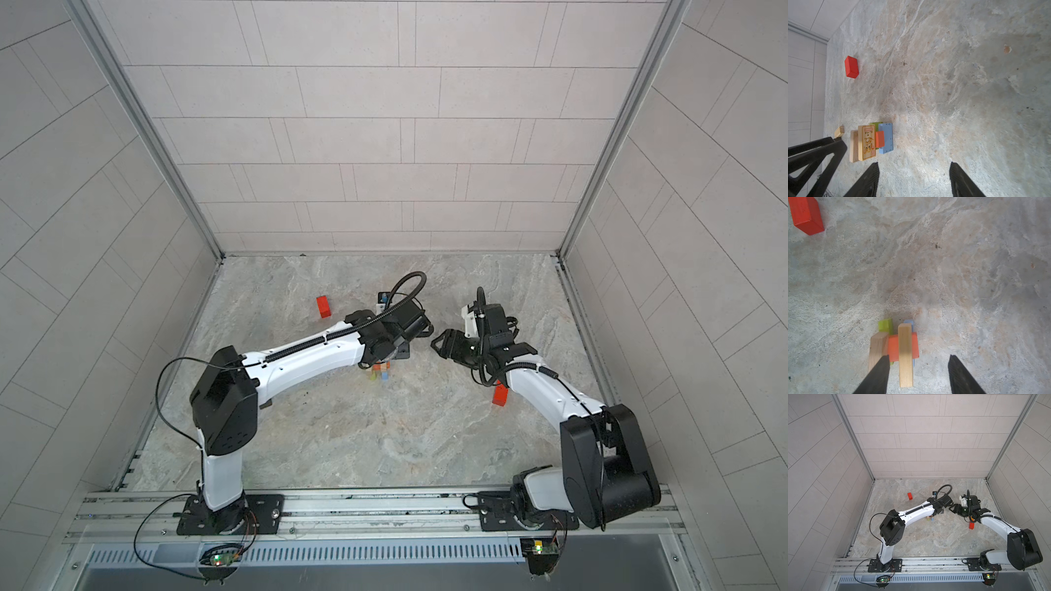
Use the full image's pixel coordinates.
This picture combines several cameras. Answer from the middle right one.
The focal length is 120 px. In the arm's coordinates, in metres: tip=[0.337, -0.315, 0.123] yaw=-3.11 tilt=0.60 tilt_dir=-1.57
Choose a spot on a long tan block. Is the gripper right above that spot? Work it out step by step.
Long tan block: pixel (905, 355)
Where the gripper would land: (917, 339)
Offset right in the picture ≈ -0.013 m
Offset up in the picture ≈ -0.009 m
Picture right, in the arm's axes = (cos(yaw), sin(yaw)) = (cos(-3.11), sin(-3.11)) = (-1.000, -0.032)
Picture up, in the arm's axes = (-sin(yaw), cos(yaw)) = (0.032, -1.000)
Move = offset right · picture right + offset up · picture up = -0.013 · (-1.000, -0.032) + (-0.009) · (0.032, -1.000) = (0.013, 0.009) m
Target = tip + move = (0.337, -0.315) + (0.013, 0.009) = (0.350, -0.306) m
Length of the move = √(0.013² + 0.009²) = 0.016 m
Lined up (within 0.02 m)? 0.016 < 0.02, so yes
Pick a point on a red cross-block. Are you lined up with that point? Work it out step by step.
Red cross-block: pixel (894, 347)
Where the gripper would land: (917, 339)
Offset right in the picture ≈ -0.030 m
Offset up in the picture ≈ -0.009 m
Picture right, in the arm's axes = (cos(yaw), sin(yaw)) = (cos(-3.11), sin(-3.11)) = (-1.000, -0.032)
Picture up, in the arm's axes = (-sin(yaw), cos(yaw)) = (0.032, -1.000)
Move = offset right · picture right + offset up · picture up = -0.030 · (-1.000, -0.032) + (-0.009) · (0.032, -1.000) = (0.030, 0.010) m
Target = tip + move = (0.337, -0.315) + (0.030, 0.010) = (0.367, -0.305) m
Length of the move = √(0.030² + 0.010²) = 0.032 m
Lined up (within 0.02 m)? 0.032 ≥ 0.02, so no
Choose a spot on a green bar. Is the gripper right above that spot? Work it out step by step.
Green bar: pixel (885, 326)
Where the gripper would land: (917, 339)
Offset right in the picture ≈ -0.047 m
Offset up in the picture ≈ 0.014 m
Picture right, in the arm's axes = (cos(yaw), sin(yaw)) = (cos(-3.11), sin(-3.11)) = (-1.000, -0.032)
Picture up, in the arm's axes = (-sin(yaw), cos(yaw)) = (0.032, -1.000)
Move = offset right · picture right + offset up · picture up = -0.047 · (-1.000, -0.032) + 0.014 · (0.032, -1.000) = (0.047, -0.012) m
Target = tip + move = (0.337, -0.315) + (0.047, -0.012) = (0.384, -0.327) m
Length of the move = √(0.047² + (-0.012)²) = 0.049 m
Lined up (within 0.02 m)? 0.049 ≥ 0.02, so no
